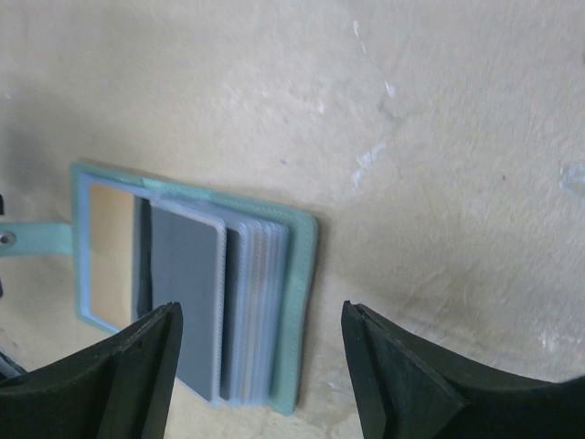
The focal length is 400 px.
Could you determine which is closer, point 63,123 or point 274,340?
point 274,340

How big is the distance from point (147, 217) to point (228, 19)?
0.336 feet

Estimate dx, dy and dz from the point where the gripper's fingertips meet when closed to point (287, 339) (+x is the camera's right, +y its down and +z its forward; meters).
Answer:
(0.009, 0.019, 0.042)

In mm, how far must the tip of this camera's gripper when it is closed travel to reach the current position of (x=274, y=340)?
46

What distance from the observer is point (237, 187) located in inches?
7.44

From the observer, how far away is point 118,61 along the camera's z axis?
20.5cm

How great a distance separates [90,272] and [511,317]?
0.220 m

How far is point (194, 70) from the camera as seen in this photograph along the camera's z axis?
0.612 ft

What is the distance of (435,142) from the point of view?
150 mm

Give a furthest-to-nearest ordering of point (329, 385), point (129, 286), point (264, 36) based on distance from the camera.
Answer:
point (129, 286) → point (329, 385) → point (264, 36)

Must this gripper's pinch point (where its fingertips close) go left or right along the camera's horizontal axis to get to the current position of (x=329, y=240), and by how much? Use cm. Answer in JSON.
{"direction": "right", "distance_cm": 2.8}

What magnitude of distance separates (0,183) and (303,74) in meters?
0.243

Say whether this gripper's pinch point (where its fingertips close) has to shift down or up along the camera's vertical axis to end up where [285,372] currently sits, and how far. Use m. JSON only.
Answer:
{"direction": "down", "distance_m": 0.037}

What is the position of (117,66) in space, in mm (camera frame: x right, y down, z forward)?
(-93, -81, 205)

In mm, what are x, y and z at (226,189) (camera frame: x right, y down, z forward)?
(-33, -14, 192)

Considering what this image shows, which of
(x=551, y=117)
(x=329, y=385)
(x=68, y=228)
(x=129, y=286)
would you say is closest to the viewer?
(x=551, y=117)

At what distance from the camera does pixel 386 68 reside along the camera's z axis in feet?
0.498

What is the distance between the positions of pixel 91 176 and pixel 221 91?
9.6 centimetres

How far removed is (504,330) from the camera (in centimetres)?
15.3

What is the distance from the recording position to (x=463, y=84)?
14.3 centimetres

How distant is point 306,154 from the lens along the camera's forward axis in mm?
171

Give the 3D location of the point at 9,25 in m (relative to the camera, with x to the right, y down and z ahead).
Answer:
(-0.176, -0.121, 0.235)

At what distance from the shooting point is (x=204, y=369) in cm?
18.6

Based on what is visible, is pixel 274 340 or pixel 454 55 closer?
pixel 454 55

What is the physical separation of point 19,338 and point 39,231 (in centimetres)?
12.3

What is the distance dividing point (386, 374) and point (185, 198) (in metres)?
0.133

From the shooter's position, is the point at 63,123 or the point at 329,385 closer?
the point at 329,385
